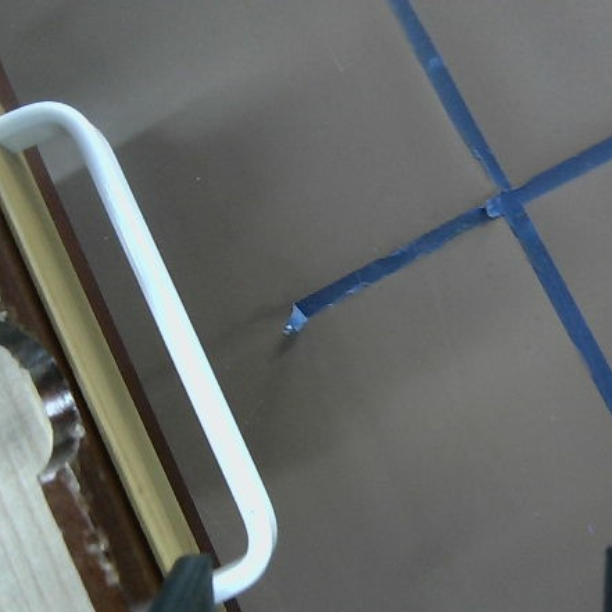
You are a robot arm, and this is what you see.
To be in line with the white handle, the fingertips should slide 4 inches left.
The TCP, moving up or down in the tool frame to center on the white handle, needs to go 5 inches up.
